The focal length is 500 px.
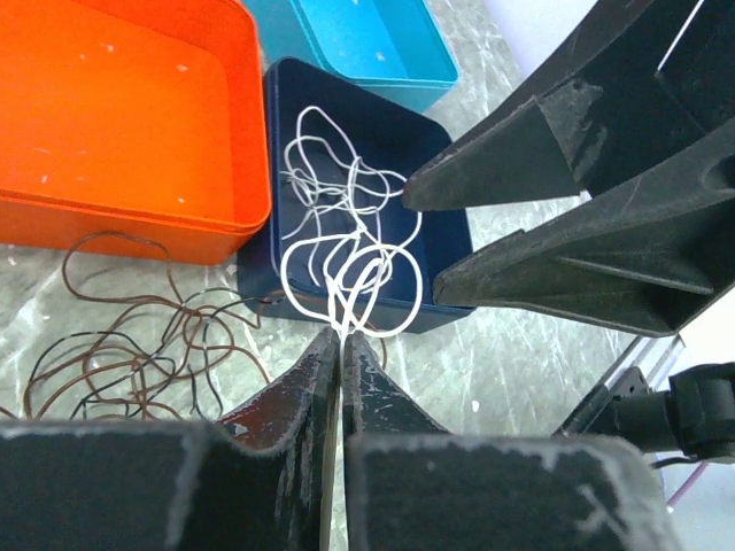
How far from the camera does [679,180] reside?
0.12 meters

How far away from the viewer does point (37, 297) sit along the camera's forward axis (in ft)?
0.86

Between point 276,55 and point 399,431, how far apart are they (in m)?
0.42

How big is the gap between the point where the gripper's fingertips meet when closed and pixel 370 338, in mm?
247

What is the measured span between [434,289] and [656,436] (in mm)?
478

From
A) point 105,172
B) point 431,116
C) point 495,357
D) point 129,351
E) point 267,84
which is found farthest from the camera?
point 431,116

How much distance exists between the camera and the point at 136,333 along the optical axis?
288 mm

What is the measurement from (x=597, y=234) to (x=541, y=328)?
0.44 meters

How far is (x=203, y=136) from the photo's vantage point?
0.36 m

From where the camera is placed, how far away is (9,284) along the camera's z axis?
0.843 ft

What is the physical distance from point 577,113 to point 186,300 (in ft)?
0.81

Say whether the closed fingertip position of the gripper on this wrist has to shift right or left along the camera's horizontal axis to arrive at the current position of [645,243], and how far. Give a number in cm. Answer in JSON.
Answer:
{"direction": "right", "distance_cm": 8.7}

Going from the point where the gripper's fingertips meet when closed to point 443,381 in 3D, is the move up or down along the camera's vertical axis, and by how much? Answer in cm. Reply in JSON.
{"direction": "down", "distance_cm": 7.3}

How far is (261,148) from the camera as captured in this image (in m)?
0.32

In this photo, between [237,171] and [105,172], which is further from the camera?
[237,171]

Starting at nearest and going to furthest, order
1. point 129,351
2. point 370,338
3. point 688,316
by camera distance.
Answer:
point 688,316 → point 129,351 → point 370,338

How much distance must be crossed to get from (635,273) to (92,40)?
0.36 meters

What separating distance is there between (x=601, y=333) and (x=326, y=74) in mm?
465

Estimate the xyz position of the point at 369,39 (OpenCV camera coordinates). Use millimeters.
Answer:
(2, -254, 533)

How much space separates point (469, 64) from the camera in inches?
25.93

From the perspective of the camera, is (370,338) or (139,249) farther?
(370,338)

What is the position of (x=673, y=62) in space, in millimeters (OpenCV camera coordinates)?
(94, -66, 152)

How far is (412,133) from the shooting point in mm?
458

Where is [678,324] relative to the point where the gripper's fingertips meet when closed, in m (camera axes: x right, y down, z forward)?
(0.105, -0.003, 0.006)

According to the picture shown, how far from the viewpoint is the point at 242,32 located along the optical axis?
1.187 ft

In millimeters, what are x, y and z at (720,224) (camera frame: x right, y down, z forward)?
(98, -14, 137)

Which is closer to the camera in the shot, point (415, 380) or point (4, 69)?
point (4, 69)
